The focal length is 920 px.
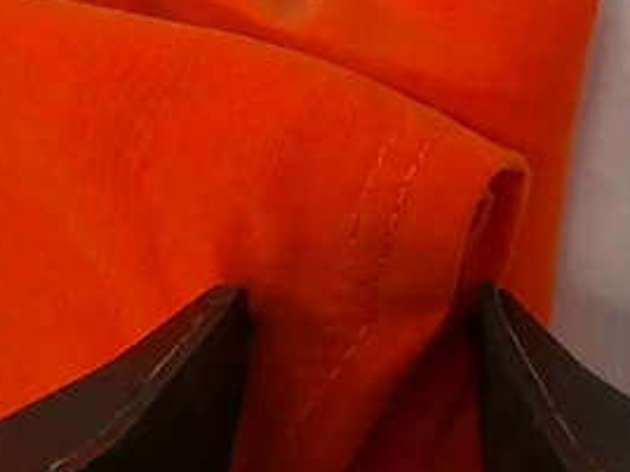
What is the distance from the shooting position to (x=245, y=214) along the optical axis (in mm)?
151

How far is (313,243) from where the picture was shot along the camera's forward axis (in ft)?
0.471

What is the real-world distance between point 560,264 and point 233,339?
0.063 meters

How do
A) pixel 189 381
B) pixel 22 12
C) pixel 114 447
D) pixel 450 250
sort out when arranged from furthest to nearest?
pixel 22 12 > pixel 450 250 > pixel 189 381 > pixel 114 447

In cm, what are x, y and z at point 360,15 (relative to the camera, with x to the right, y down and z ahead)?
(0.8, -3.9, 16.2)

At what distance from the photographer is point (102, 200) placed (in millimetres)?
170

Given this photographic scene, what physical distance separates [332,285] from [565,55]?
0.056 m

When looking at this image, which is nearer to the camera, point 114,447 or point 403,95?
point 114,447

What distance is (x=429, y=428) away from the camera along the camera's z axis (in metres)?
0.150

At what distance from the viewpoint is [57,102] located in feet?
0.575

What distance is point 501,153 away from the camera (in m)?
0.135

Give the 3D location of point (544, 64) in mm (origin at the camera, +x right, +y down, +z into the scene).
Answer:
(38, -29, 151)

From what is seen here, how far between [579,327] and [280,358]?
55 mm

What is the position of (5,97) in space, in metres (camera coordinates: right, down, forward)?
(-0.059, -0.027, 0.182)

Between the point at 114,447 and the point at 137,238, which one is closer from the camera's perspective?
the point at 114,447

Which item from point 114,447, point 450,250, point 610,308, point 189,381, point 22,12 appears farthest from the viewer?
point 22,12

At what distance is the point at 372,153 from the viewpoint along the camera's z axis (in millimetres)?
139

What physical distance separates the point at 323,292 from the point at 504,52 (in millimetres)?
50

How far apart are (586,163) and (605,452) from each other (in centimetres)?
9.1

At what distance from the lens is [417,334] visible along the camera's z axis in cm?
13.9

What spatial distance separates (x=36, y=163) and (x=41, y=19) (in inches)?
1.07

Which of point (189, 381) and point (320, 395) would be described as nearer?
point (189, 381)

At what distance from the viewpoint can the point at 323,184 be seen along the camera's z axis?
0.143 meters
